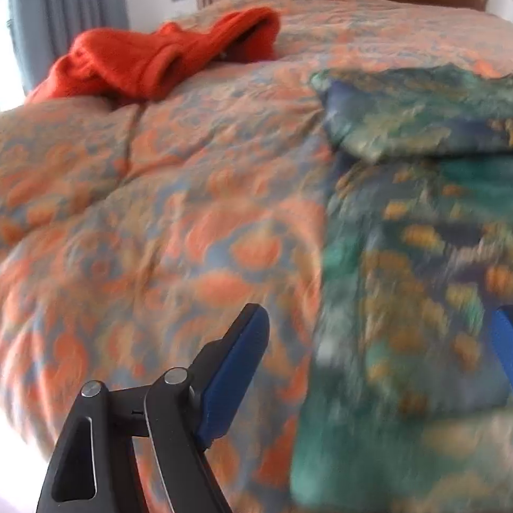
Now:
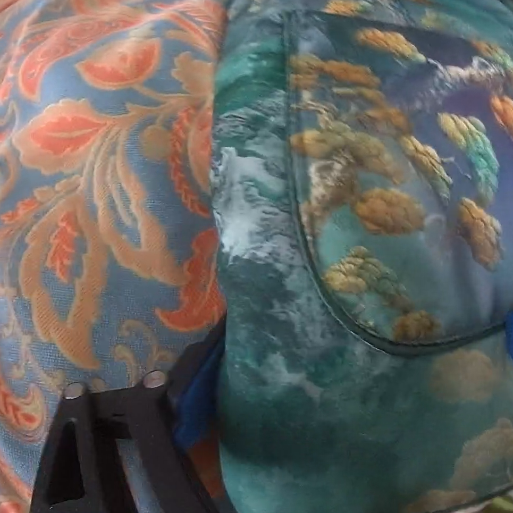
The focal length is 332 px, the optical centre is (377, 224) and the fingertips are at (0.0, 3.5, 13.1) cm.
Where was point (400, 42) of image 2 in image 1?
[429, 237]
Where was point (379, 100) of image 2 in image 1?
[410, 279]
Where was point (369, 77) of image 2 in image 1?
[407, 262]
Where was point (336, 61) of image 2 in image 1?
[388, 251]
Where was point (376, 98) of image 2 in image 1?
[408, 277]
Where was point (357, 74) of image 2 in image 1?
[399, 260]
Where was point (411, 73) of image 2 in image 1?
[432, 262]
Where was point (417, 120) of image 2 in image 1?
[432, 290]
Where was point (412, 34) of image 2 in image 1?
[440, 226]
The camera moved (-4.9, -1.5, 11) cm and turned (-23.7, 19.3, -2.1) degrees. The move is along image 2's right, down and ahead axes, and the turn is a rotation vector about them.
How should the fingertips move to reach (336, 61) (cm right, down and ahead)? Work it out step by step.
Match in image 1: (388, 251)
Lens distortion: too large to triangulate
Estimated depth ≈ 13.6 cm
Right of the camera ≈ -1.8 cm
Down from the camera ≈ -7.3 cm
From the fingertips = (right, down, depth) − fingertips = (-1.8, -7.3, 13.6) − (0.0, 3.5, 13.1) = (-1.8, -10.8, 0.5) cm
Between the fingers? no
